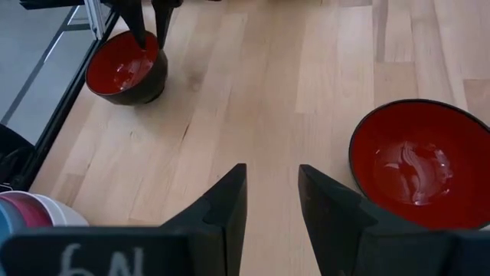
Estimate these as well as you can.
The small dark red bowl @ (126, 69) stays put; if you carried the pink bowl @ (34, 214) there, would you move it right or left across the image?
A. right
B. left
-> A
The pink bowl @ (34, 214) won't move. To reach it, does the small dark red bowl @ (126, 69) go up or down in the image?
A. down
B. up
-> A
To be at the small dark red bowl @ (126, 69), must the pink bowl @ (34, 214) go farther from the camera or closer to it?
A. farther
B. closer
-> A
